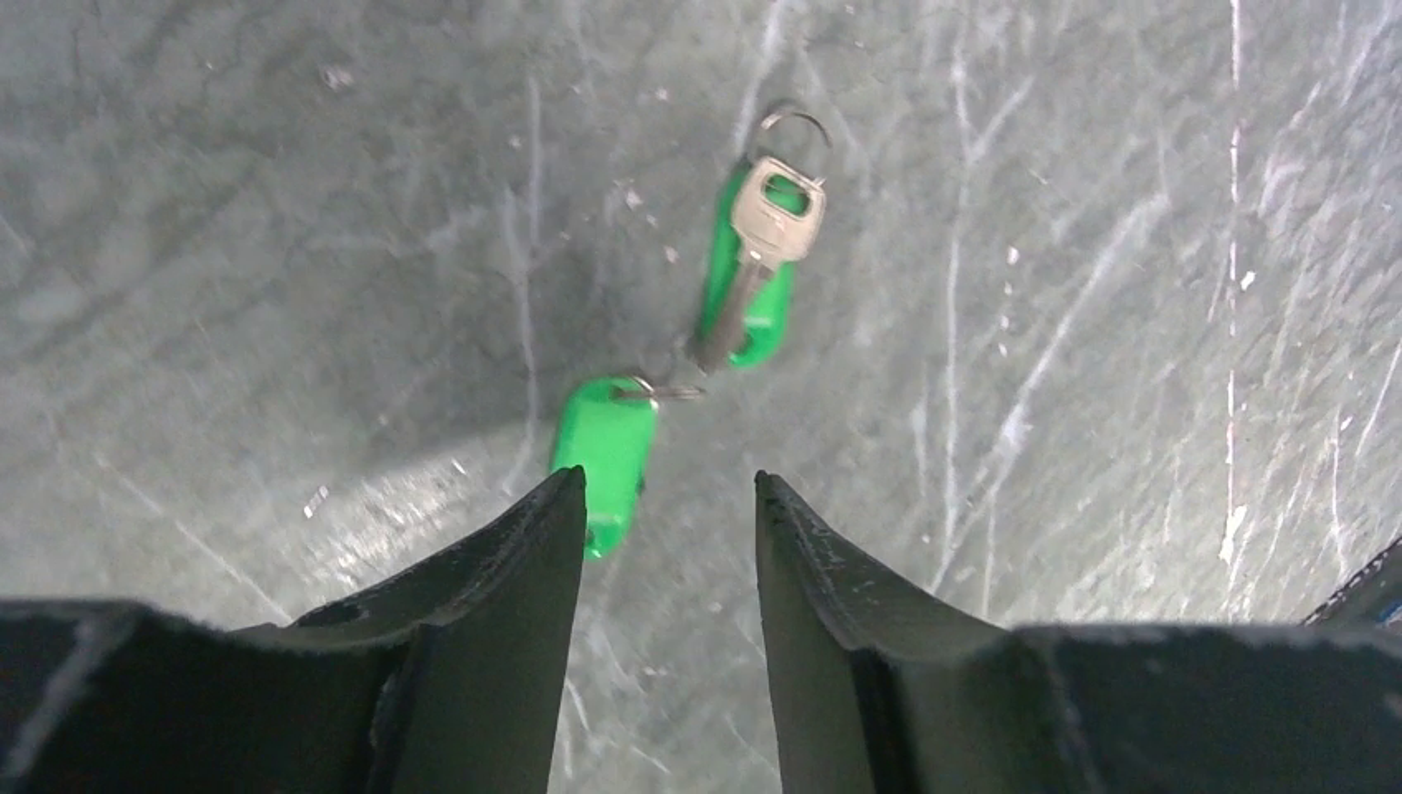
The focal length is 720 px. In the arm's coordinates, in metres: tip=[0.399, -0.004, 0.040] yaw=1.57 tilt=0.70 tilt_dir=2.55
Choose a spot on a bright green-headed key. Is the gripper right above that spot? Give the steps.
Bright green-headed key: pixel (605, 422)
Where the gripper would land: (626, 439)
Offset right in the image ≈ -0.005 m
Offset up in the image ≈ 0.005 m
Image right, in the arm's axes = (cos(yaw), sin(yaw)) = (cos(1.57), sin(1.57)) = (0.001, 1.000)
Image up, in the arm's axes = (-sin(yaw), cos(yaw)) = (-1.000, 0.001)
Move = offset right * image right + offset up * image up = -0.005 * (0.001, 1.000) + 0.005 * (-1.000, 0.001) = (-0.005, -0.005) m
Target = tip + move = (0.399, -0.004) + (-0.005, -0.005) = (0.394, -0.009) m
Distance to move = sqrt((-0.005)^2 + (-0.005)^2) = 0.007 m
Lined up (within 0.02 m)? 0.007 < 0.02, so yes
